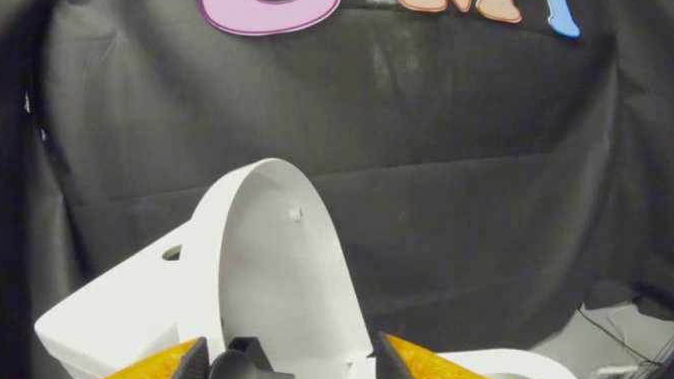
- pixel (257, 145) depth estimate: 583 millimeters
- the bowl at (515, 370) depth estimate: 404 millimeters
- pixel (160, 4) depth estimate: 464 millimeters
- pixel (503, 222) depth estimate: 747 millimeters
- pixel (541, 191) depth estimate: 760 millimeters
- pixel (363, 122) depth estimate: 614 millimeters
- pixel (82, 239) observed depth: 491 millimeters
